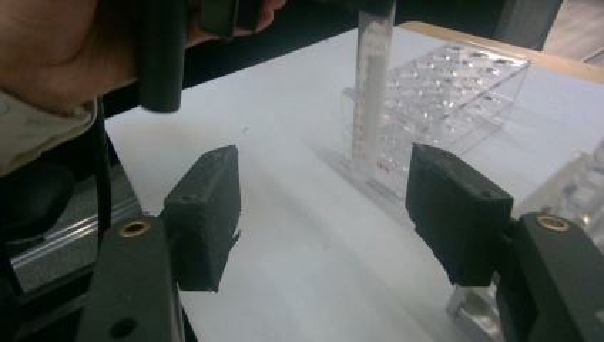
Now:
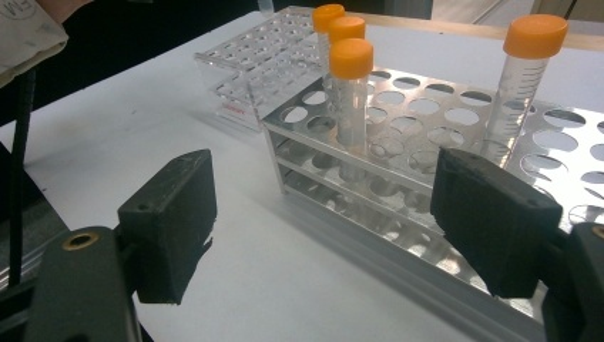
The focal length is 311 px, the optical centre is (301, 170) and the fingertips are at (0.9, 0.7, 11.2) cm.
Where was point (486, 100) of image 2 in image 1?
out of view
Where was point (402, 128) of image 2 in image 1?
out of view
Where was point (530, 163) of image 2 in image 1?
out of view
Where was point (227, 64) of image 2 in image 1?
[393, 115]
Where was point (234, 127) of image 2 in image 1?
[369, 183]
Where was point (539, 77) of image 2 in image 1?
out of view
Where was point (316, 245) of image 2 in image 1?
out of view
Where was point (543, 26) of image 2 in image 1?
out of view
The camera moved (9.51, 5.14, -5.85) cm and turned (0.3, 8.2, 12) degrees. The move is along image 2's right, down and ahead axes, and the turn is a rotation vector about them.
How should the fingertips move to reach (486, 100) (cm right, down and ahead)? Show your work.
Same point in image 1: out of view, so can't triangulate
Estimated depth ≈ 19.8 cm
Right of the camera = (x - centre x) · depth / focal length = (486 - 301) · 19.8 / 311 = 11.8 cm
Down from the camera = (y - centre y) · depth / focal length = (100 - 170) · 19.8 / 311 = -4.5 cm
From the fingertips = (right, down, depth) - fingertips = (11.8, -4.5, 19.8) - (0.9, 0.7, 11.2) = (10.9, -5.2, 8.6) cm
Would closing now pinch that exact spot? no
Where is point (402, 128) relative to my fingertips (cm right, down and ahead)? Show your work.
Same point in image 1: out of view, so can't triangulate
Estimated depth ≈ 18.2 cm
Right of the camera = (x - centre x) · depth / focal length = (402 - 301) · 18.2 / 311 = 5.9 cm
Down from the camera = (y - centre y) · depth / focal length = (128 - 170) · 18.2 / 311 = -2.5 cm
From the fingertips = (right, down, depth) - fingertips = (5.9, -2.5, 18.2) - (0.9, 0.7, 11.2) = (5.0, -3.2, 7.0) cm
Would closing now pinch that exact spot? no
